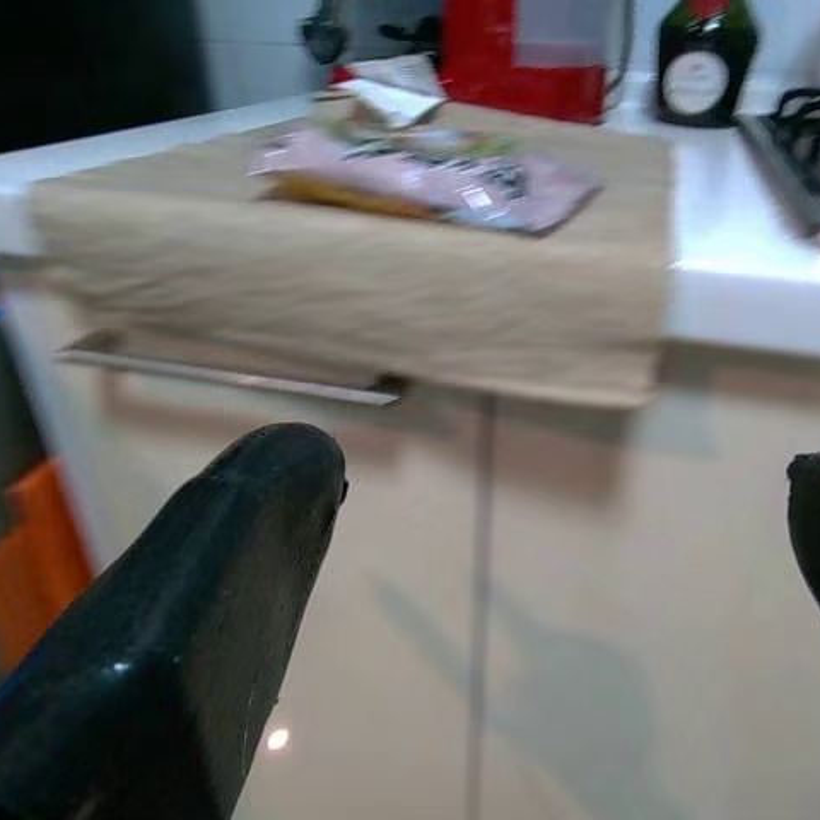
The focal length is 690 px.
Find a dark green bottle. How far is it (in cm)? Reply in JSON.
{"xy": [706, 35], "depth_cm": 65.0}
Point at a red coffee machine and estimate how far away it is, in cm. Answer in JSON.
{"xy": [516, 55], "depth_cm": 59.7}
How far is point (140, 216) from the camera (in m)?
0.349
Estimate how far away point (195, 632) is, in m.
0.059
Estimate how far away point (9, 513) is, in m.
0.460
